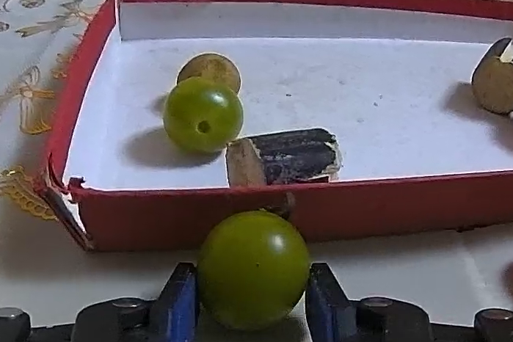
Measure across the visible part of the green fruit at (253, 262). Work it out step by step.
Physical span ≈ 3.3 cm
Opposite edges: (242, 329), (262, 211)
Span in pixels = √((262 − 242)² + (329 − 211)²) = 120 px
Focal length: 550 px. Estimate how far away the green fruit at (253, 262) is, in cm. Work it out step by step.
Distance = focal length × physical span / span in pixels = 550 × 3.3 / 120 = 15.1 cm
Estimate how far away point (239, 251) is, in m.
0.141
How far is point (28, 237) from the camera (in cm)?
19.3
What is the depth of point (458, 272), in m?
0.191
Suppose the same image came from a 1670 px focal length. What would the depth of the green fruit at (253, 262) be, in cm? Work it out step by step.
Distance = focal length × physical span / span in pixels = 1670 × 3.3 / 120 = 45.9 cm
